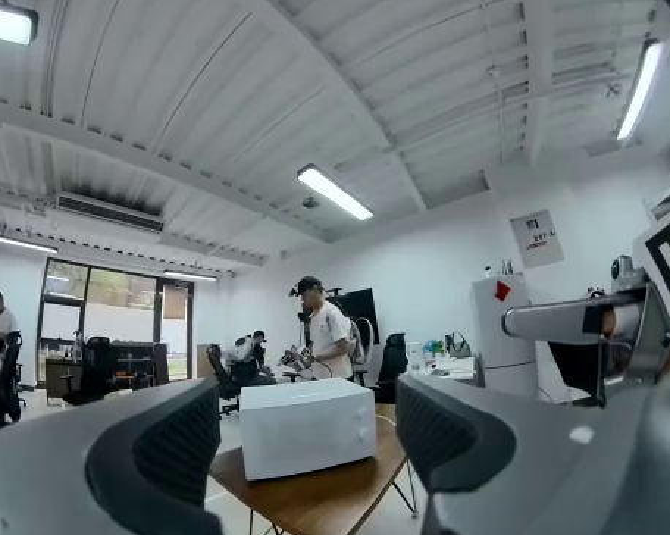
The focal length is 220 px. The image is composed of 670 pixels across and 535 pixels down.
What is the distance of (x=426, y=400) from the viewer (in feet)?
0.229

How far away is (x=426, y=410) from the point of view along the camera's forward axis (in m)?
0.068

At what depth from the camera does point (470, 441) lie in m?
0.049

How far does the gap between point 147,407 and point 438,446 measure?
93 millimetres

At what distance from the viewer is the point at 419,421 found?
0.233ft

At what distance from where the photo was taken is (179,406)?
0.053 metres

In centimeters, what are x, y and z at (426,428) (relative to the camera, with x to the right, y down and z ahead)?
(3.4, 5.6, 6.6)

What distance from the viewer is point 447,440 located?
0.056 meters

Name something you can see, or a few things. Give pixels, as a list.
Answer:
- microwave [309, 426]

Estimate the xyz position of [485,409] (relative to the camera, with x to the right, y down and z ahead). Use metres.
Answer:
(0.044, 0.040, 0.051)

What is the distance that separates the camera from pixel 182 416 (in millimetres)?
53

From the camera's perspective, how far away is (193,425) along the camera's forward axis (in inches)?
2.22
